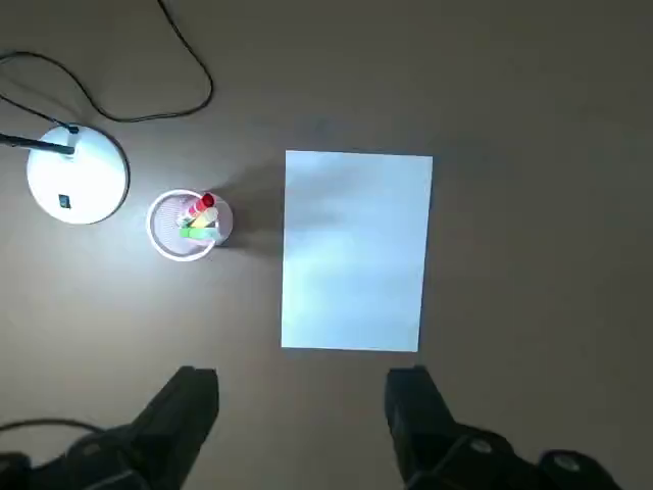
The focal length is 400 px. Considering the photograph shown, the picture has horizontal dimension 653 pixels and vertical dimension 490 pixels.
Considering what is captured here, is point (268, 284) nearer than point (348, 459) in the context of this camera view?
Yes

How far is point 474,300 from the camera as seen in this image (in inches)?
23.78

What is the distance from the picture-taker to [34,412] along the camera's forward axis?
0.61 metres

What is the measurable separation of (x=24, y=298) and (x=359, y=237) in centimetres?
50.9

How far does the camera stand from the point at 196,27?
1.766ft

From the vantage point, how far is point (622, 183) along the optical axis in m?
0.58

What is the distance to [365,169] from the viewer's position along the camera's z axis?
57.1 cm

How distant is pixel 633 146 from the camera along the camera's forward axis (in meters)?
0.58

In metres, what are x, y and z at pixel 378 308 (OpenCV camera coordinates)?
(0.074, 0.091, 0.602)

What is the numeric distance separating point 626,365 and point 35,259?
3.046ft

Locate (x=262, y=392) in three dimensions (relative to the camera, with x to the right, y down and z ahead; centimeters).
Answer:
(-10.5, 22.4, 61.7)

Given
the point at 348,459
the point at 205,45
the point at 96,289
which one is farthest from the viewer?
the point at 348,459

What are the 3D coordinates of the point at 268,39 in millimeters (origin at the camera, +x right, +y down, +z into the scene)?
(-84, -291, 543)

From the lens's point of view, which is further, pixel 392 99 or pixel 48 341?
pixel 48 341

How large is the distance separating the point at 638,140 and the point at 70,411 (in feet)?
3.13

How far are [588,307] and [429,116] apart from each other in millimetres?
386

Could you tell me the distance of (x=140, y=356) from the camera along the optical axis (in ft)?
1.98

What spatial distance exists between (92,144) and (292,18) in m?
0.33

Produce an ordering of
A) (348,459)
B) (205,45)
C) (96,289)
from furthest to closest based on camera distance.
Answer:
1. (348,459)
2. (96,289)
3. (205,45)

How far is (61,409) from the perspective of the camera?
0.61 m

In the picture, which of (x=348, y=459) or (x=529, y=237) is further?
(x=348, y=459)

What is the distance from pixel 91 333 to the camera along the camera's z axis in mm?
596

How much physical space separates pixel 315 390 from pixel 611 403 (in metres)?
0.48
